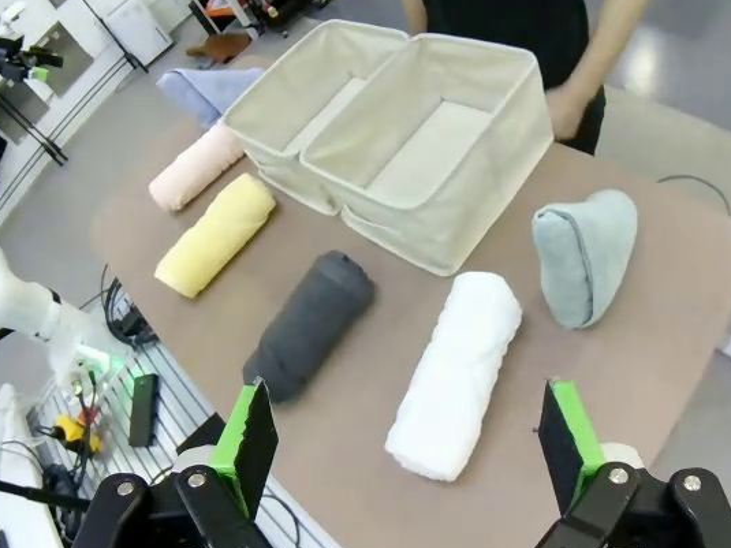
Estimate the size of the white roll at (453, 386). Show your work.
True size ≈ 22.1 cm
Opposite edges: (418, 473), (499, 276)
Size in the image = sqrt((499 - 418)^2 + (473 - 276)^2) = 213 px
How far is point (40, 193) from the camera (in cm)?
327.8
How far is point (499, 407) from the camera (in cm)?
52.5
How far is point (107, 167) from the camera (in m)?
2.943
